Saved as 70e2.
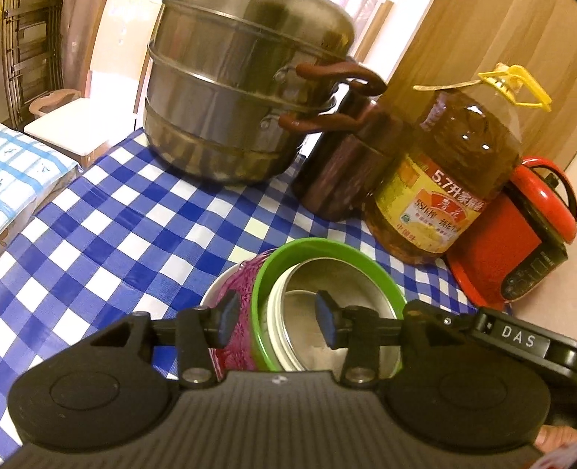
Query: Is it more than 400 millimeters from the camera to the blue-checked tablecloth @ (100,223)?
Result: no
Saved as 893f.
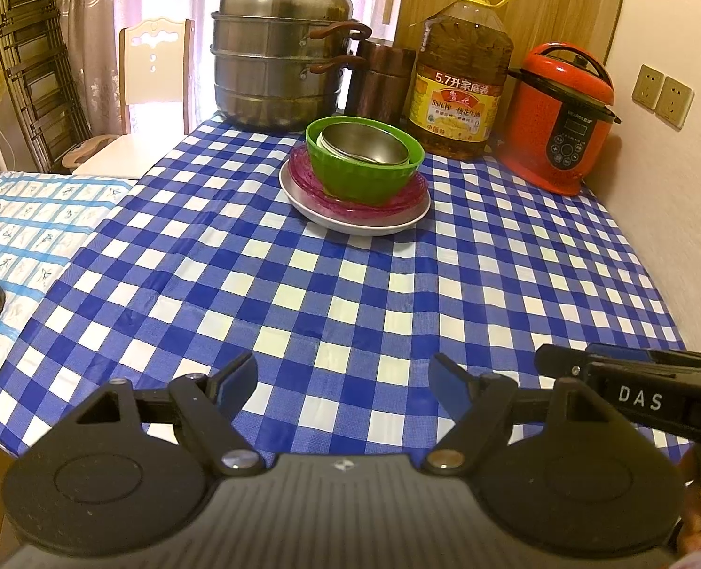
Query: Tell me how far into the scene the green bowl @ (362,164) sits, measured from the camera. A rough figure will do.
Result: Approximately 358 millimeters.
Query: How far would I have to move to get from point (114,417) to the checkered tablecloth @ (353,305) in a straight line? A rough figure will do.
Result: It's about 281 millimeters.
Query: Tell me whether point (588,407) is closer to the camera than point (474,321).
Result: yes
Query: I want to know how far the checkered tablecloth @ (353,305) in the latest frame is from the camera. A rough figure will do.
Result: Roughly 348 millimeters from the viewpoint.
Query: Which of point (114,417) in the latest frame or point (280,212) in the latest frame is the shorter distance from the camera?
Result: Point (114,417) in the latest frame is nearer.
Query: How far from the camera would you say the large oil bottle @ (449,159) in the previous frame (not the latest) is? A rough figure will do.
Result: 308 millimeters from the camera.
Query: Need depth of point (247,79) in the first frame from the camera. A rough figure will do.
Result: It's roughly 252 millimeters from the lens.
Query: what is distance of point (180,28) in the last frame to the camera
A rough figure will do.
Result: Roughly 983 millimeters from the viewpoint.
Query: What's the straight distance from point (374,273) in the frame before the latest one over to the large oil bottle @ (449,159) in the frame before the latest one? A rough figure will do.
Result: approx 198 millimeters
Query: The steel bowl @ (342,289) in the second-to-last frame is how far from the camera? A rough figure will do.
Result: Looks like 238 millimeters.
